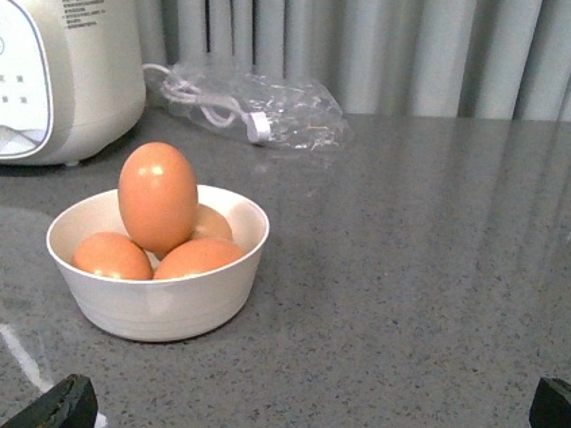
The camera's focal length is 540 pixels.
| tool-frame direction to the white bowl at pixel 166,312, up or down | down |
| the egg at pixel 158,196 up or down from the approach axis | down |
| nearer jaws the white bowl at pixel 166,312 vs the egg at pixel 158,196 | white bowl |
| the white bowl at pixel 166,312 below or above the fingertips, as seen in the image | above |
